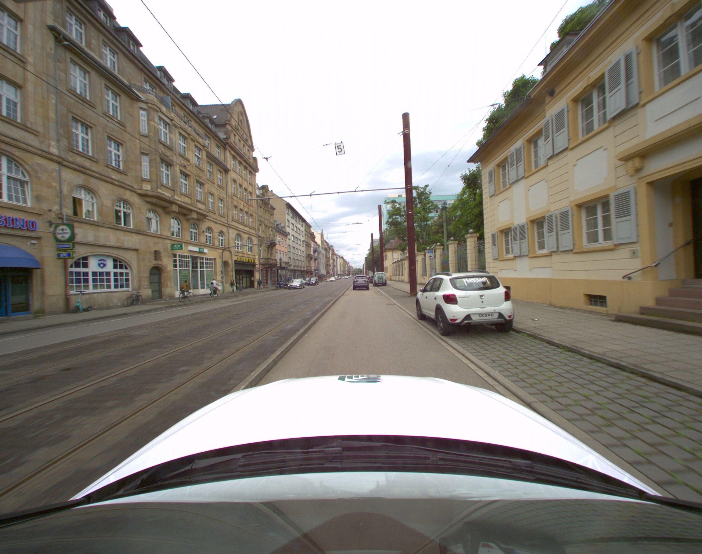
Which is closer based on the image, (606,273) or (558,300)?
(606,273)

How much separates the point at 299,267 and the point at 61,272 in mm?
56337

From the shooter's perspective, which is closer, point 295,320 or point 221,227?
point 295,320

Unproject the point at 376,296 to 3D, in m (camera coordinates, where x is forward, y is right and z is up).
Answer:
(20.49, 1.64, -1.60)

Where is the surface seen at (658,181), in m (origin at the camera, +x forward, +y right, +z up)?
(6.14, 7.09, 2.16)

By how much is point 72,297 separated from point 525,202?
23817mm

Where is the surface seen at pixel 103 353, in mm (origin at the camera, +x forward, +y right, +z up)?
(5467, -5253, -1598)

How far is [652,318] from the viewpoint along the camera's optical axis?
18.1ft

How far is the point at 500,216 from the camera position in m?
12.6

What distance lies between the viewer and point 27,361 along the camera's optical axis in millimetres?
5041

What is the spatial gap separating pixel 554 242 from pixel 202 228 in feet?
98.8

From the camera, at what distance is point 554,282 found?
9005 mm

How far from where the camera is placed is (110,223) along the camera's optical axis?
17.5m

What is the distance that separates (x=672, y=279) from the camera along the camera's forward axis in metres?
6.09

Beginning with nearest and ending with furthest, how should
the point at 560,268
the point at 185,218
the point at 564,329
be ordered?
1. the point at 564,329
2. the point at 560,268
3. the point at 185,218

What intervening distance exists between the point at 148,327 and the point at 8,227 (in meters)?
10.8

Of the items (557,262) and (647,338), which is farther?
(557,262)

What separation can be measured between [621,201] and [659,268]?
1785 millimetres

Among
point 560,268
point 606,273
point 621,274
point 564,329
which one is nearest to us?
point 564,329

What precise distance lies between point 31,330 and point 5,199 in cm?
720

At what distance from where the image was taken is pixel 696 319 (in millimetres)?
5032

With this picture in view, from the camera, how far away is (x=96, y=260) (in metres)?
16.8

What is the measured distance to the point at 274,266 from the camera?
47.8 m
